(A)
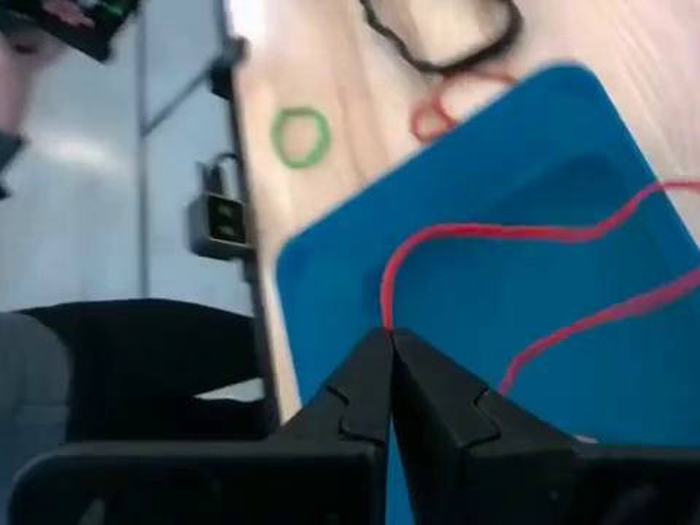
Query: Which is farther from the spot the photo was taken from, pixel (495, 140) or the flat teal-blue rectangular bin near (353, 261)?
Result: The flat teal-blue rectangular bin near (353, 261).
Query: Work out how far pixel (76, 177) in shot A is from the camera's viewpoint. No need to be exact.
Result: 293 cm.
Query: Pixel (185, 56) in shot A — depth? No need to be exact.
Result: 232 cm.
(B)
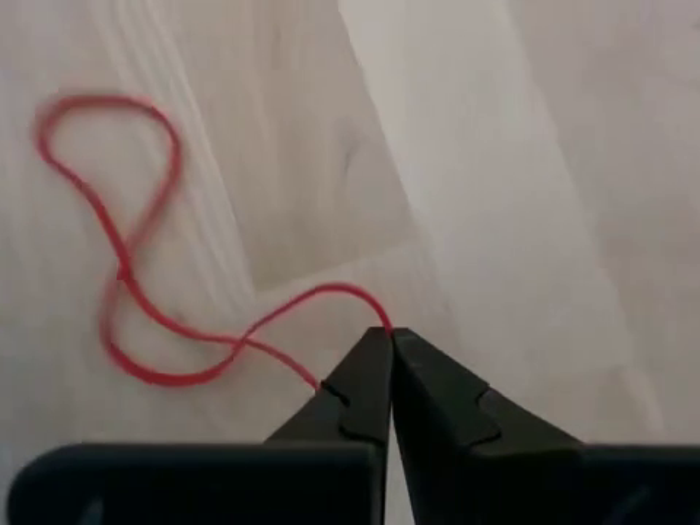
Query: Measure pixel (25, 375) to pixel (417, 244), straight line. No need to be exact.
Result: 12 cm.
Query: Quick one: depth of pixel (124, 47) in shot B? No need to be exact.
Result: 14 cm.
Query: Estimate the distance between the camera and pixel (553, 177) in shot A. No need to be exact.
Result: 25 cm.
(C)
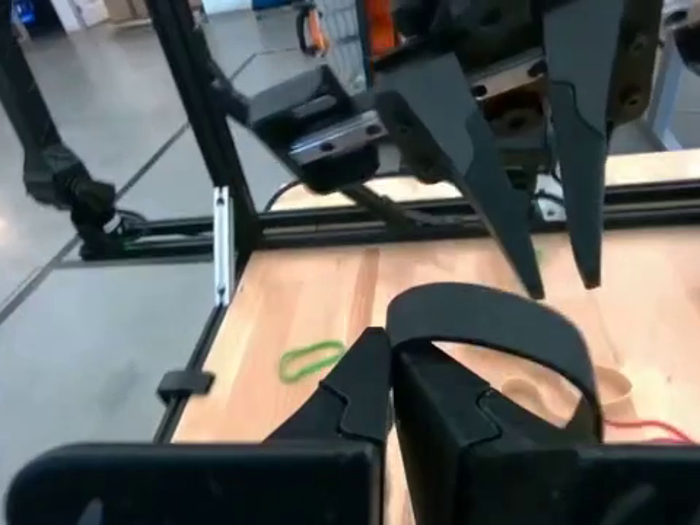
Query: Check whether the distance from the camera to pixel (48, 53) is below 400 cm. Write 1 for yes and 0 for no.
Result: 0
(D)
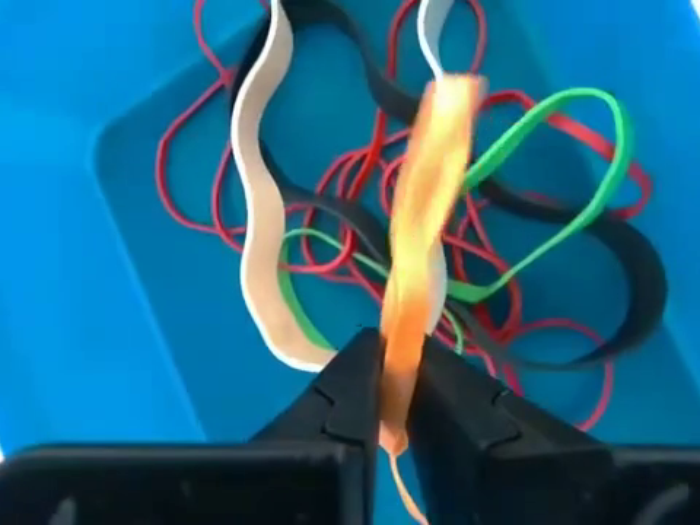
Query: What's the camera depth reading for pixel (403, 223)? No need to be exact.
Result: 9 cm.
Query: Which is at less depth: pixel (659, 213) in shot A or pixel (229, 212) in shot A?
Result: Pixel (659, 213) in shot A.
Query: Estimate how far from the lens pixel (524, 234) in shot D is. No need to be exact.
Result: 14 cm.
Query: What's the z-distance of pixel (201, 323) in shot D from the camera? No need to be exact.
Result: 18 cm.
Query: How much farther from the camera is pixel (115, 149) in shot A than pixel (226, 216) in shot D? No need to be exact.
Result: 246 cm.
